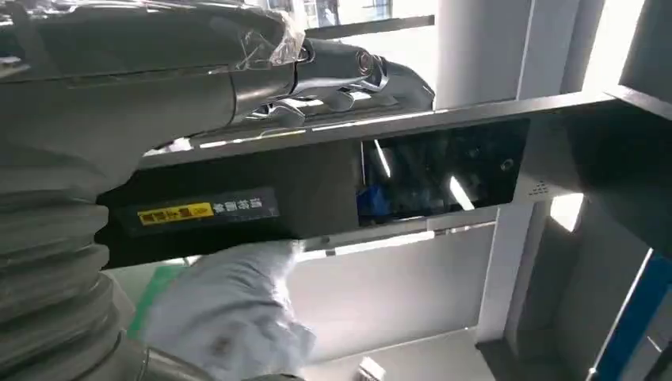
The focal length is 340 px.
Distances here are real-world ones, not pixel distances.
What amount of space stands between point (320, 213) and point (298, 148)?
0.10m

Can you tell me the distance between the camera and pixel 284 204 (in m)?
0.46

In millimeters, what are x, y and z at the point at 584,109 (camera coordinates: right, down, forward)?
(301, -102, 415)

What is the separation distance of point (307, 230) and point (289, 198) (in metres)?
0.06

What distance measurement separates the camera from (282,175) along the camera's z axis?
434 mm

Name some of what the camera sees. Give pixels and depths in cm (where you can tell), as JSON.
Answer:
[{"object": "grey parcel", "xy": [229, 309]}, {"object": "yellow label", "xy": [174, 213], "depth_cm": 44.9}, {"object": "black post", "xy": [317, 190], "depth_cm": 45.2}]

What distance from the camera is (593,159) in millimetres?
455

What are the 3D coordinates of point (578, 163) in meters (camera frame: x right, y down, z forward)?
(0.325, -0.038, 0.460)

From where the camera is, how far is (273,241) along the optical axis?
1.564 ft

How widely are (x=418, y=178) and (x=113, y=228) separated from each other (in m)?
0.42

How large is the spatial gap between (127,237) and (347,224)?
0.30m

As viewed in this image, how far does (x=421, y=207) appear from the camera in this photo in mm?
482

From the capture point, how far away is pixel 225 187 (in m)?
0.43

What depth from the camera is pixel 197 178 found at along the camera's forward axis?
425mm

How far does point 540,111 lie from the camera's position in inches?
16.26
